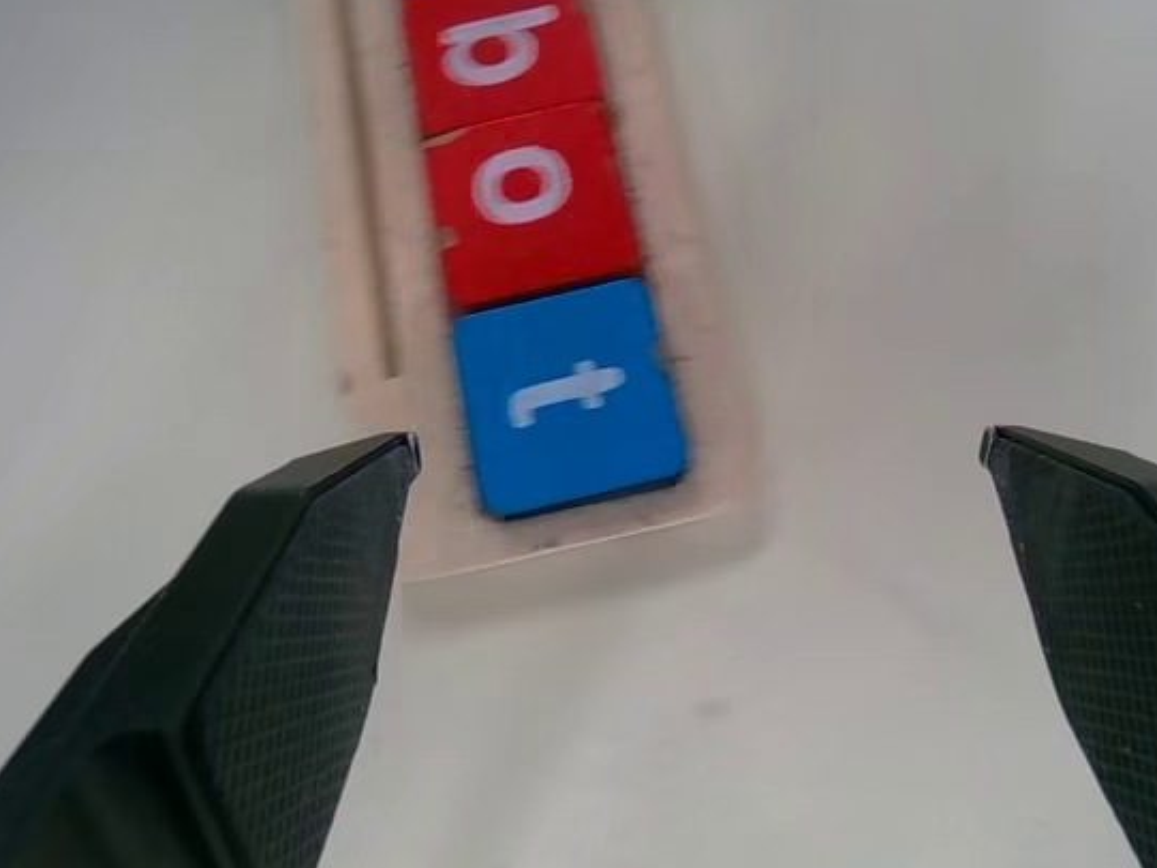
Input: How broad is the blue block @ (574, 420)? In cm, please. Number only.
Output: 3.1
